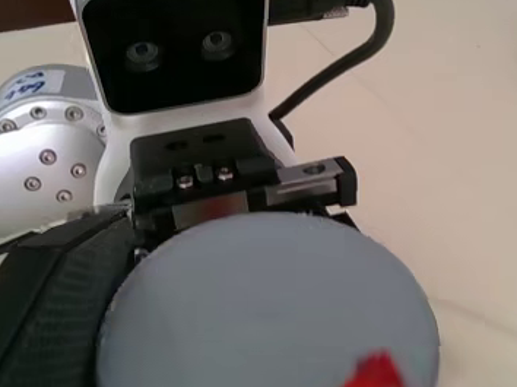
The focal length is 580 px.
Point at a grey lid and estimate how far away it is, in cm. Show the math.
Position in the image: (250, 317)
Opposite edges: (98, 354), (437, 354)
Span in the image = 437 - 98 = 339 px
True span: about 4.6 cm
Distance from the camera = focal length * true span / span in the image = 580 * 4.6 / 339 = 7.9 cm
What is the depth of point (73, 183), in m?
0.213
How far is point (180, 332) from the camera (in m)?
0.079
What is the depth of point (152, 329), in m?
0.080
